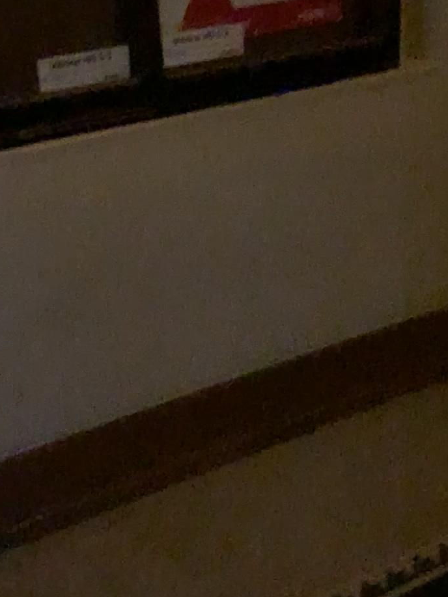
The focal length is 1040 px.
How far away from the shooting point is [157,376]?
270cm

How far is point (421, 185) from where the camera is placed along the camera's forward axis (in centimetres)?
305

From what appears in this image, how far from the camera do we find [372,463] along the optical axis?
287cm

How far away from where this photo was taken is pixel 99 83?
239cm

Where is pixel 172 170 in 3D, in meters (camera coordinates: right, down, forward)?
(-0.13, -0.31, 2.53)

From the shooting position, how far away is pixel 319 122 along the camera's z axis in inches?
108

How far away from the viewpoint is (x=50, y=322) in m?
2.47

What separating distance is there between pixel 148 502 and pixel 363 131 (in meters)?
1.14

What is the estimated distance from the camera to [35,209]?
235 cm

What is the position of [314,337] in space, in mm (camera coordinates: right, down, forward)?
(252, 106, 2976)

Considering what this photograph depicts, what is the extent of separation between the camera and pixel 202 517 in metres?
2.66

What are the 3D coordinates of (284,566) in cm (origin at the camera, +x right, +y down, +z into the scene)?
(14, 61, 248)

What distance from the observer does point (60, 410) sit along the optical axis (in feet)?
8.39
